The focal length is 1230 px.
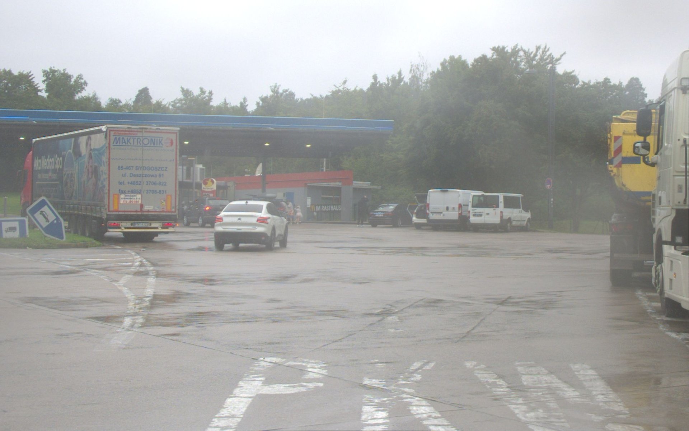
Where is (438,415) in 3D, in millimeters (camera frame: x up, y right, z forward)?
(-1409, 672, 8558)

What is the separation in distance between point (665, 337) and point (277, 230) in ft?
80.2

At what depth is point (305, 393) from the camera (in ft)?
31.0

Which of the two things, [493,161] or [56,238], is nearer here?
[56,238]

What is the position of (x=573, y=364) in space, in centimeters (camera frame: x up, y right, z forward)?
(-140, 212, 1128)

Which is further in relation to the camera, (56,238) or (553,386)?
(56,238)

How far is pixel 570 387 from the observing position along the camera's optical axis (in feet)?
32.6

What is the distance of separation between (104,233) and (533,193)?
124 ft

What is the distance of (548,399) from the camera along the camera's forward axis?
9.15 meters

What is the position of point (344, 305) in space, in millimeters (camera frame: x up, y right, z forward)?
(-1339, 31, 17585)

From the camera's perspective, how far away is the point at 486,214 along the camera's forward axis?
62426mm

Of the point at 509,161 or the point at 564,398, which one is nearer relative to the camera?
the point at 564,398

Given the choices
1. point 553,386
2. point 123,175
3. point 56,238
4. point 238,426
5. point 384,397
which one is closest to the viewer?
point 238,426

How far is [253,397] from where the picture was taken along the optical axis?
9.32 metres

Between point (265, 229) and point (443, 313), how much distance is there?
2009cm

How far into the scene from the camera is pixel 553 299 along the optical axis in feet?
62.4

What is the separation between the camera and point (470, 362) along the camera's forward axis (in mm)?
11483

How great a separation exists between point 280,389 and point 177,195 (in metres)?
33.3

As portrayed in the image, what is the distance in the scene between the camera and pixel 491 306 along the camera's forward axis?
1759 cm

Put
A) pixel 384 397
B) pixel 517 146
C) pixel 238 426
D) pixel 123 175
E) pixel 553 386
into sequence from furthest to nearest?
pixel 517 146 → pixel 123 175 → pixel 553 386 → pixel 384 397 → pixel 238 426

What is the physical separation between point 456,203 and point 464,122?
10928mm

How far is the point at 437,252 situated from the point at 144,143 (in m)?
12.4

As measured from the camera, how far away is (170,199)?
42.5 metres
